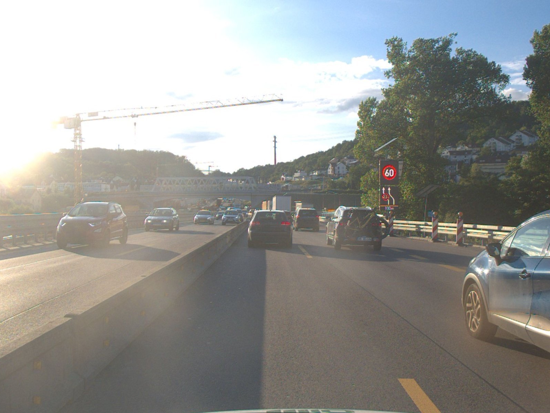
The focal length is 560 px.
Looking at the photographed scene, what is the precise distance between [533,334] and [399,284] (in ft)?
20.2

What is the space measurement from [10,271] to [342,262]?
8646 mm

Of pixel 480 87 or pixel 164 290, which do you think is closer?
pixel 164 290

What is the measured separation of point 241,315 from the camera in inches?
309

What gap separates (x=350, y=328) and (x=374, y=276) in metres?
5.70

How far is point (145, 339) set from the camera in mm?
6397

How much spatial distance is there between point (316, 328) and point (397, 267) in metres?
8.24

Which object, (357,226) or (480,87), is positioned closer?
(357,226)

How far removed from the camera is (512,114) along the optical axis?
67046 millimetres

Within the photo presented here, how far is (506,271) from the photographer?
5.92 metres

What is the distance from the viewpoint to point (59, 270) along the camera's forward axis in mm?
13074

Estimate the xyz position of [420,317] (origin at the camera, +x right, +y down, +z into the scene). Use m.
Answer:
(2.09, 1.51, 7.94)

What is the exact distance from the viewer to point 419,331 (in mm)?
6985

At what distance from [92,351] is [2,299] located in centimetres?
479

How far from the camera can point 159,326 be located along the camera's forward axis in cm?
703

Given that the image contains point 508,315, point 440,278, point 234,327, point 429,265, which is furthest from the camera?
point 429,265

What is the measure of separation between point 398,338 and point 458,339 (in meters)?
0.72

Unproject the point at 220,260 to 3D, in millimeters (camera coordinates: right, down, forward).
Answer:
(-1558, 1475, 15904)

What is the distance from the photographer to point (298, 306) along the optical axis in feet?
28.5

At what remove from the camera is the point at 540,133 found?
71781 millimetres

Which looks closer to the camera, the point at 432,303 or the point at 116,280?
the point at 432,303

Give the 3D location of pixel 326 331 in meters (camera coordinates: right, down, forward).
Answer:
(0.64, 1.48, 6.94)

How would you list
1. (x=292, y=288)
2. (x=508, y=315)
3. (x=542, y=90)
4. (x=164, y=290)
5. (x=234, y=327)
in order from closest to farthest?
(x=508, y=315), (x=234, y=327), (x=164, y=290), (x=292, y=288), (x=542, y=90)
